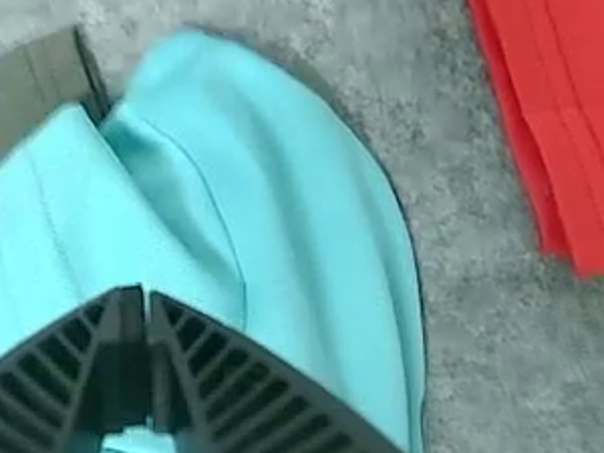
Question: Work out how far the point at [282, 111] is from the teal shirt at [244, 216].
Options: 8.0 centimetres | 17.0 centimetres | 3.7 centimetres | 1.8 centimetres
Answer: 3.7 centimetres

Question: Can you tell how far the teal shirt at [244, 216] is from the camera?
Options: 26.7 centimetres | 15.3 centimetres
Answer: 26.7 centimetres

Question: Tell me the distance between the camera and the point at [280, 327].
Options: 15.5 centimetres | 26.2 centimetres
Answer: 26.2 centimetres

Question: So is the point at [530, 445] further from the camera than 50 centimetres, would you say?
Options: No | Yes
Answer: No

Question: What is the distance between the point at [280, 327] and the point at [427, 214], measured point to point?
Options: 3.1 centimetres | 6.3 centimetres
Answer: 6.3 centimetres

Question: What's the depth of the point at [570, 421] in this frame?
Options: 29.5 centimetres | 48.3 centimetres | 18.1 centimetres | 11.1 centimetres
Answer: 29.5 centimetres

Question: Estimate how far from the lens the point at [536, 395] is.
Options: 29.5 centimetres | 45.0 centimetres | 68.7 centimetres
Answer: 29.5 centimetres

